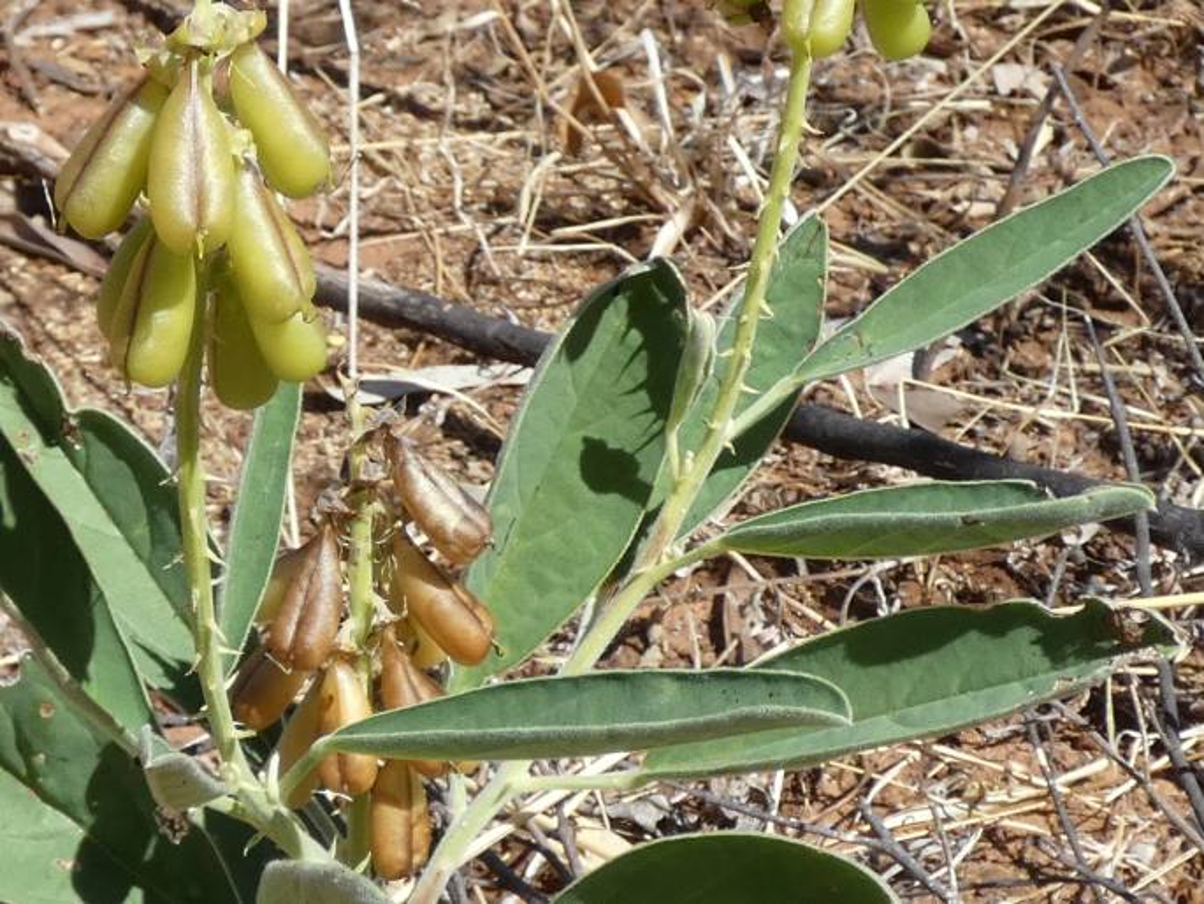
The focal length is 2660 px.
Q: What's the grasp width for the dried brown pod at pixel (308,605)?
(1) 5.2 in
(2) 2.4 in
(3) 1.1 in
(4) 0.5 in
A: 4
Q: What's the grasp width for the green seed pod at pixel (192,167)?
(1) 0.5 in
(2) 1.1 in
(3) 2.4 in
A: 1
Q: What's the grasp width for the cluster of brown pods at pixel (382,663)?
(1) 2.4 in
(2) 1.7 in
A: 2
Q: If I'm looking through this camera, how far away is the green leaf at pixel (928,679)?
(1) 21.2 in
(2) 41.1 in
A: 1
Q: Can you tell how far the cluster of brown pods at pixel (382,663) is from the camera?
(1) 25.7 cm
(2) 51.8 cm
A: 2
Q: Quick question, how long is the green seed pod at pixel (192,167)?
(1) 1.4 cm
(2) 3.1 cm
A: 2
